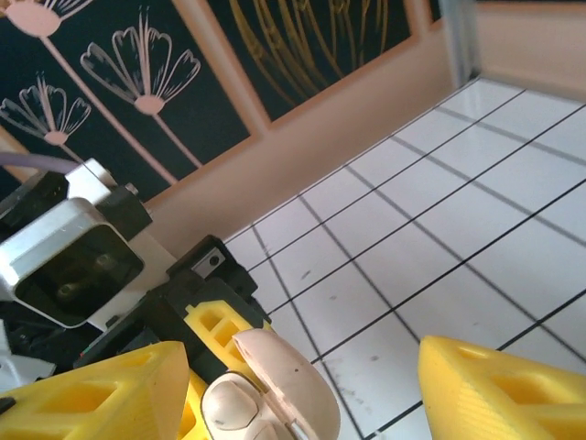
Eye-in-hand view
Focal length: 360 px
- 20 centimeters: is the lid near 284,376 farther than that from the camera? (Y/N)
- N
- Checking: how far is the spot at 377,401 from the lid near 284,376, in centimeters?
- It's about 28.6 centimeters.
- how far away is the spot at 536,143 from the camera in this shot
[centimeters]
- Somewhere near 49.9 centimeters.
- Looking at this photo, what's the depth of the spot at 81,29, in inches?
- I'd estimate 19.5 inches.
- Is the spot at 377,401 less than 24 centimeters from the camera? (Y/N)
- N
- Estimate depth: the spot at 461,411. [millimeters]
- 69 millimeters.
